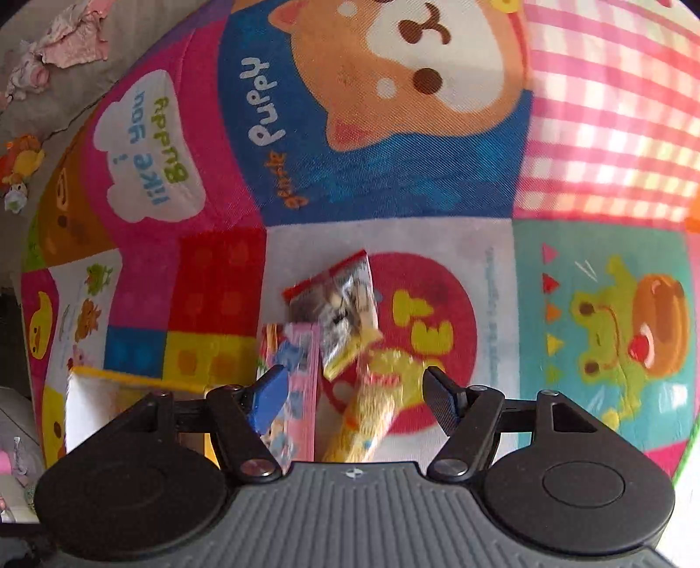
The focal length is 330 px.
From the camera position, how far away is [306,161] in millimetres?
211

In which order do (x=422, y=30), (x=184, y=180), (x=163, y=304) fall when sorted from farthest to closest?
(x=163, y=304), (x=184, y=180), (x=422, y=30)

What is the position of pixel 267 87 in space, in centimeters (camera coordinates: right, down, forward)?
(-5.5, -13.4, 17.1)

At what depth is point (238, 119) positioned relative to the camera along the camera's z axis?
0.188 m

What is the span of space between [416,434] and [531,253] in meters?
0.160

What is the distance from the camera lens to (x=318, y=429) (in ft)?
0.714

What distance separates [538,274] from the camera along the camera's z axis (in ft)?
0.716

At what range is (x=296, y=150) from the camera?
205 millimetres

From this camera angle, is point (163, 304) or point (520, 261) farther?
point (163, 304)

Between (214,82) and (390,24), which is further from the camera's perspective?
(214,82)

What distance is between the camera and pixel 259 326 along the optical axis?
251 millimetres

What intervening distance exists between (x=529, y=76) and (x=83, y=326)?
493 millimetres

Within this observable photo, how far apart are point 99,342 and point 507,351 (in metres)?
0.397

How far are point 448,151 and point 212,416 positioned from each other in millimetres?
198

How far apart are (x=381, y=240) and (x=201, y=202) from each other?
157 mm

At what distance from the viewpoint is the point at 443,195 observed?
22.5 cm

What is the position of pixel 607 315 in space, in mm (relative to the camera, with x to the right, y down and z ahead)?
(199, 15, 198)

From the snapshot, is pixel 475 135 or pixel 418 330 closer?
pixel 475 135

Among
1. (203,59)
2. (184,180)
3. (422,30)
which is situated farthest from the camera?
(184,180)

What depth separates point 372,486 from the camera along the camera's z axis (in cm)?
5.2

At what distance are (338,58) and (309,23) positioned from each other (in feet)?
0.114

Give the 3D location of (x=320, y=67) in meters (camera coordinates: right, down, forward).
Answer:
(-0.020, -0.138, 0.159)

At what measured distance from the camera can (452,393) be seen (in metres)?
0.095
